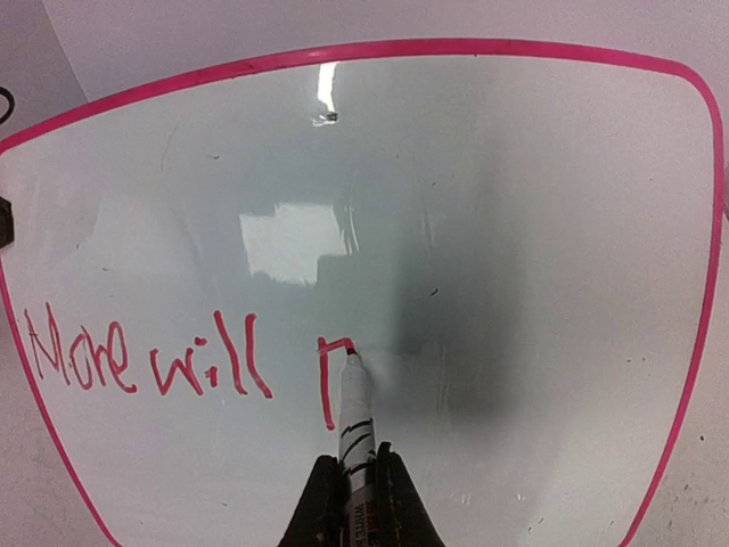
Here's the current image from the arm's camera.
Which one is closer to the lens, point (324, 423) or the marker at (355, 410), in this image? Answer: the marker at (355, 410)
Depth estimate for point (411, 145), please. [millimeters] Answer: 123 millimeters
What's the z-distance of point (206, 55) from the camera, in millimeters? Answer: 523 millimeters
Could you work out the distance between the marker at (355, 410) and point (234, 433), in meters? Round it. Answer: 0.07 meters
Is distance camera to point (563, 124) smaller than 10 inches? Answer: yep
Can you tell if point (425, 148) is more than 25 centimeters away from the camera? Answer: nope
